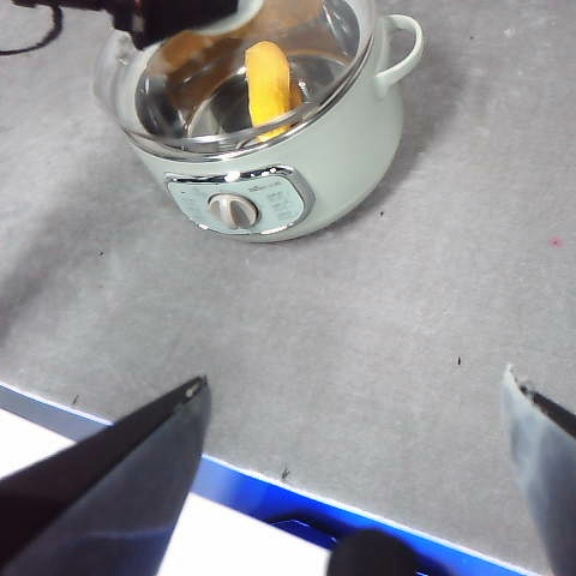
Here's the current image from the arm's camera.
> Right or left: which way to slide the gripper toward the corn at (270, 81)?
left
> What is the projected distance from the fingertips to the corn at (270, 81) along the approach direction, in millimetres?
Approximately 428 mm.
